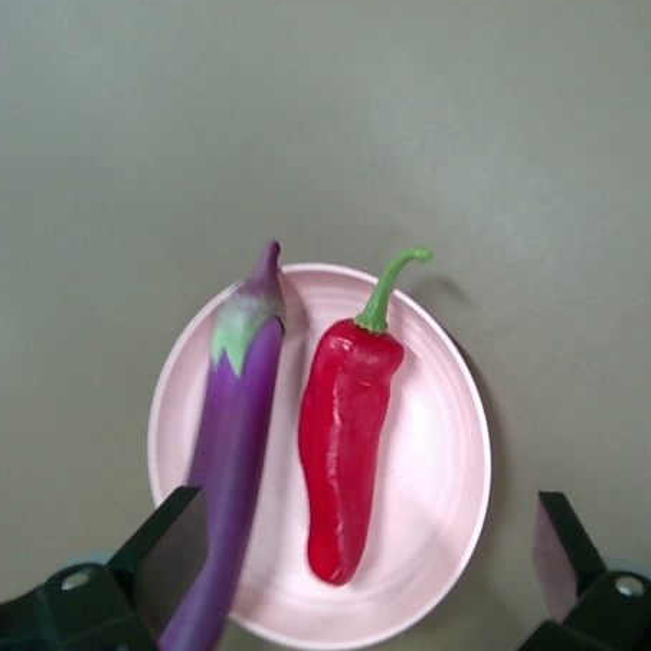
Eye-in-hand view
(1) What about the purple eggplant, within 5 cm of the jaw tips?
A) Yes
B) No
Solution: B
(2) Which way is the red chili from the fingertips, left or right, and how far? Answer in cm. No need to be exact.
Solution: 2 cm left
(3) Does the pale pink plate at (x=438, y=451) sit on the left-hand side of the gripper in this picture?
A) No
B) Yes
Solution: A
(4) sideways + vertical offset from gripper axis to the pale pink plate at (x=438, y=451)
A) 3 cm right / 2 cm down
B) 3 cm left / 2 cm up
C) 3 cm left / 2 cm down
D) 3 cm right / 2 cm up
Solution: A
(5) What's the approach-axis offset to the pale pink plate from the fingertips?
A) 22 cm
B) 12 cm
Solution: B
